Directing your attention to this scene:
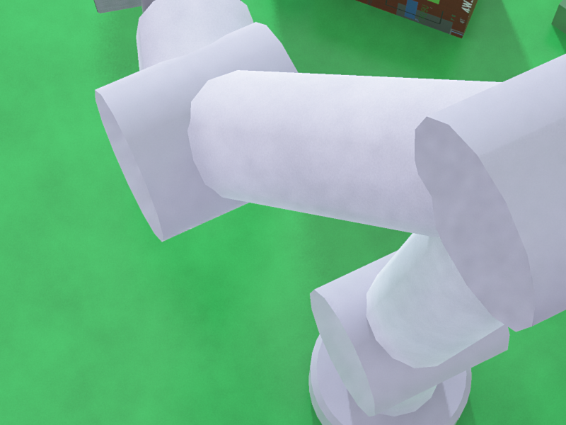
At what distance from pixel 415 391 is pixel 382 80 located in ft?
0.881

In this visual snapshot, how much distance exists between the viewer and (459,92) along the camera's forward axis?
490 millimetres

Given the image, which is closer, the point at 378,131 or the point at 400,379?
the point at 378,131

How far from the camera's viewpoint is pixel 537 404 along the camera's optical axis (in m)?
0.894

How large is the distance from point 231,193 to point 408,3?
16.63 inches

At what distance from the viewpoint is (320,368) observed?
0.865m

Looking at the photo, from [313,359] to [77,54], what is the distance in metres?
0.304

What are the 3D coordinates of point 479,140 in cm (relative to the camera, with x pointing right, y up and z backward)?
(6.4, 2.3, -42.7)

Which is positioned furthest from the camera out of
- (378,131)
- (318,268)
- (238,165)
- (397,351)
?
(318,268)

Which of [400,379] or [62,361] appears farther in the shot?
[62,361]

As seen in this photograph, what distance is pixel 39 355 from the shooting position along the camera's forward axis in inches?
35.46

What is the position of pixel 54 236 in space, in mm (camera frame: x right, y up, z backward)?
(-163, -17, -935)

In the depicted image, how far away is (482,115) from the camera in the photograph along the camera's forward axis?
1.428ft

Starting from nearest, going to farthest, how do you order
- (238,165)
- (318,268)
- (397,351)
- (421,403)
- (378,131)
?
(378,131)
(238,165)
(397,351)
(421,403)
(318,268)

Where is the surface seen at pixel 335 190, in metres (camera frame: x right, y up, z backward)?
(0.021, 0.009, -0.535)

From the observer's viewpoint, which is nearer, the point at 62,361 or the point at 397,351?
the point at 397,351

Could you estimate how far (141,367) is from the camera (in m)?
0.899

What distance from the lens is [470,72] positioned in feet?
3.262

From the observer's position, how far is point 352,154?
51.7 cm

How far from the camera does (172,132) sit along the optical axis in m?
0.614

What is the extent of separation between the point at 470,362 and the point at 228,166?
23.6 cm

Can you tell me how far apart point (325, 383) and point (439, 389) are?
0.074 m

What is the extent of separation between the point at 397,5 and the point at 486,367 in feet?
0.935
